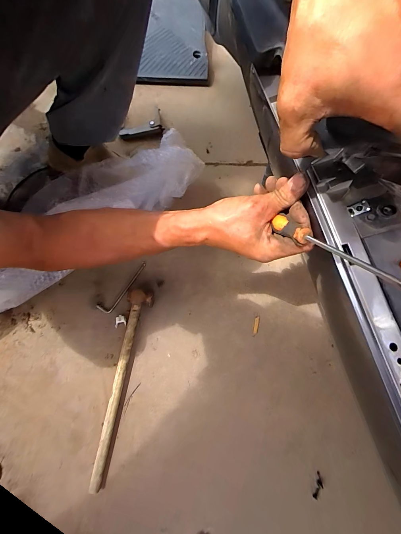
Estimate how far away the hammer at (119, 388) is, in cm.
50.3
